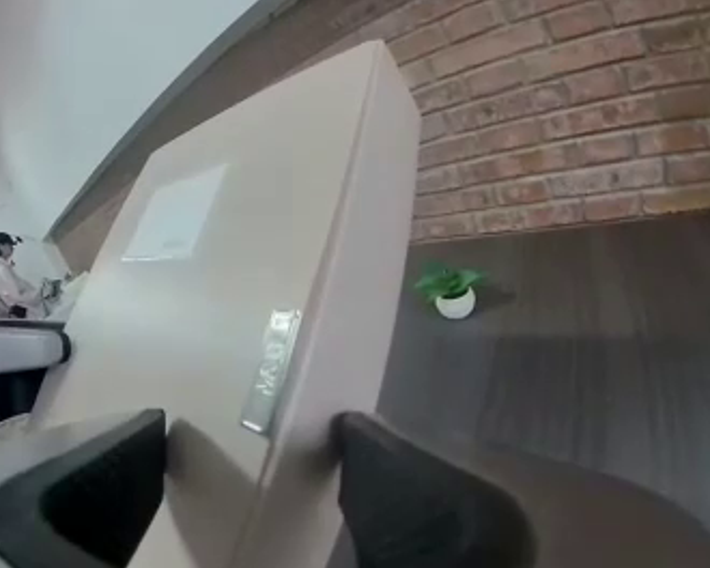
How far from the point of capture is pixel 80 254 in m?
2.494

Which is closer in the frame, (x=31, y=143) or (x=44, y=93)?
(x=44, y=93)

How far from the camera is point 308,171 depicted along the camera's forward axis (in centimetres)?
11.9

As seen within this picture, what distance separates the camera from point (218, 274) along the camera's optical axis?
0.115 m

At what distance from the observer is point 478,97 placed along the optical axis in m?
0.620

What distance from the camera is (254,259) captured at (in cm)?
11.1

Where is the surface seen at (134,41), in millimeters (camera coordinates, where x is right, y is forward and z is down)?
(-637, 687, -771)

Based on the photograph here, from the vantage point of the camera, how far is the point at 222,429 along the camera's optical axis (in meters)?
0.091

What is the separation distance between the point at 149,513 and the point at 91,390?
8.5cm

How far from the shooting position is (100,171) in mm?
1306

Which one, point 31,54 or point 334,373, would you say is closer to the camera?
point 334,373

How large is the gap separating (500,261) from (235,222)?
0.640 metres

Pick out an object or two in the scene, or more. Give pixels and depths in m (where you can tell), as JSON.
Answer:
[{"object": "brick wall", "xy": [588, 63]}, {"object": "small potted plant", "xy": [450, 287], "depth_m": 0.531}]

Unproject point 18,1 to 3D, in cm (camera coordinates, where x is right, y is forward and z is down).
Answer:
(-167.6, 72.0, -156.9)

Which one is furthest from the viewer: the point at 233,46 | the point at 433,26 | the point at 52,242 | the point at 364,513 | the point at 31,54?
the point at 52,242

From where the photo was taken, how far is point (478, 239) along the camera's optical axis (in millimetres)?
771

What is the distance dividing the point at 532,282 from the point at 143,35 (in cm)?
118.0

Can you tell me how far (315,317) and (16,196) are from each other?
16.523 ft
